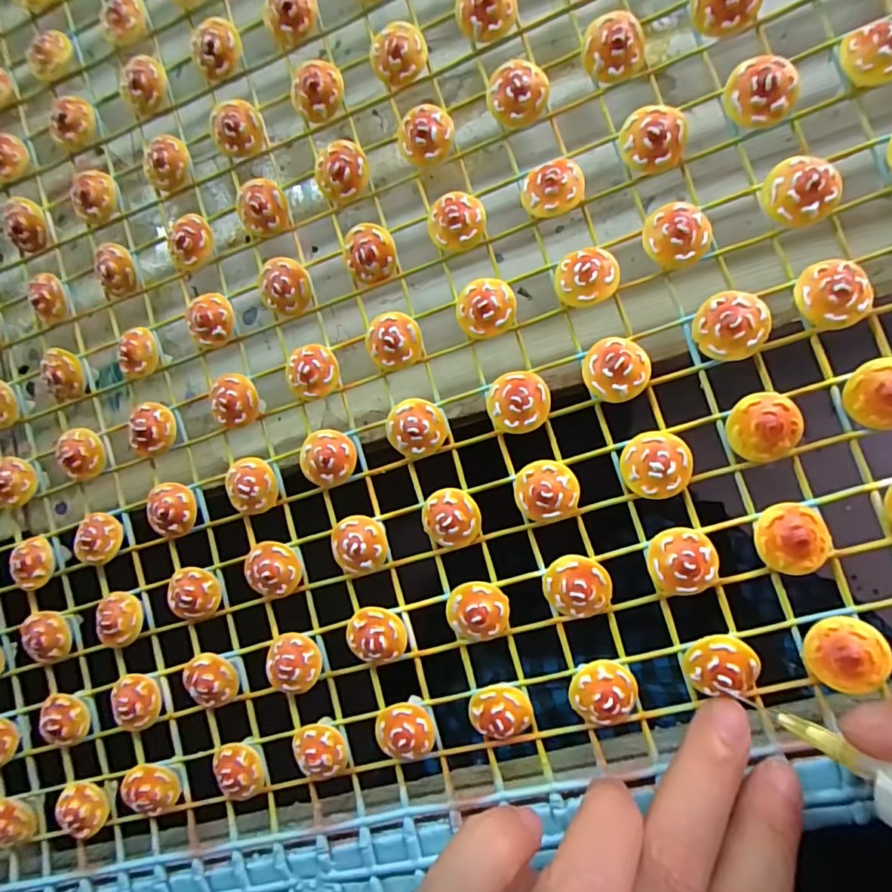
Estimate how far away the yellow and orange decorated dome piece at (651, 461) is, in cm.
15.7
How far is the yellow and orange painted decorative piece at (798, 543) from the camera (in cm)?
14.7
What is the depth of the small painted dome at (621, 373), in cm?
16.0
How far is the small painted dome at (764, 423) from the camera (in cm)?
15.0
